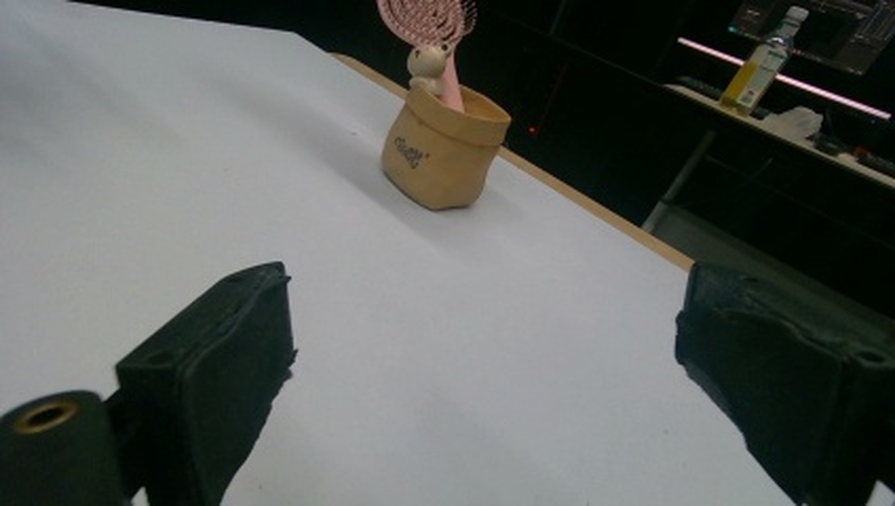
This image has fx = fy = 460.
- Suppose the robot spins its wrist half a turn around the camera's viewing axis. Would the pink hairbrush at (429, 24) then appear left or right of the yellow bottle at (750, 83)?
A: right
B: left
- A
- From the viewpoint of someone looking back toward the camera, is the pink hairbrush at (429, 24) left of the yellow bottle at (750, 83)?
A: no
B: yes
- A
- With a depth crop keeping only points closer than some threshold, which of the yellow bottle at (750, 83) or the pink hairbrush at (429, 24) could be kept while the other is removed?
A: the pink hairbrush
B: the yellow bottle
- A
